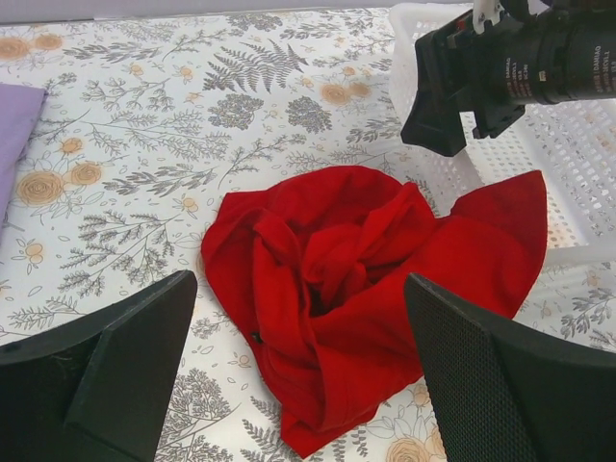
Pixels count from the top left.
With 12 o'clock as straight ahead, which is closer to the direction of the floral table cover seen at [169, 115] for a viewer at the camera looking where it looks: 9 o'clock or 3 o'clock?
=> 9 o'clock
Would taping a card over the right half of the image leave the lilac cloth seen at [20, 101] mostly uncovered?
=> yes
